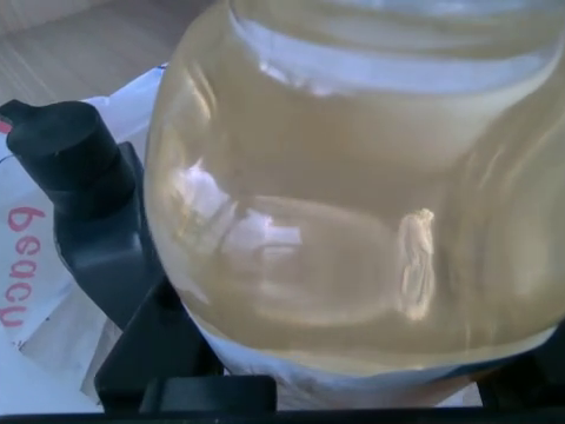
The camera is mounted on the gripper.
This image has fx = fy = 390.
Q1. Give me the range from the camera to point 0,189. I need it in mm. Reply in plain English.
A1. Seen from the camera, point 0,189 lies at a depth of 202 mm.

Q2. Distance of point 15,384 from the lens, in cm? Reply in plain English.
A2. Point 15,384 sits 14.6 cm from the camera.

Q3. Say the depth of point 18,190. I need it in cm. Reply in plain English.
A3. Point 18,190 appears at a camera distance of 20.8 cm.

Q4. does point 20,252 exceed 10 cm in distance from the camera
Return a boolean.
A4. true

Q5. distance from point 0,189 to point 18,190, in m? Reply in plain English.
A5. In the real scene, point 0,189 and point 18,190 are separated by 0.008 m, point to point.

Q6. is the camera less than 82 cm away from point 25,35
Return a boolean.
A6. true

